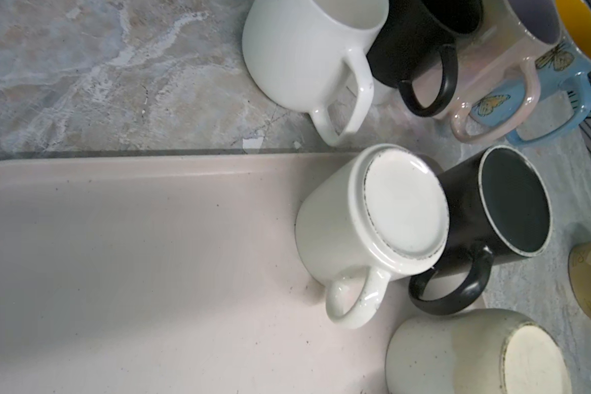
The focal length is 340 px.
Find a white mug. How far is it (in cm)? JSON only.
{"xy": [318, 13], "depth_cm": 21.5}
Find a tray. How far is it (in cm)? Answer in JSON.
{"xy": [132, 298], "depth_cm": 20.8}
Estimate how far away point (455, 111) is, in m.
0.35
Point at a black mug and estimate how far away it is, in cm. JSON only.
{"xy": [500, 213], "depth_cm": 23.1}
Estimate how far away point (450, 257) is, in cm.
26.5
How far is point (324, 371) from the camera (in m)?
0.25
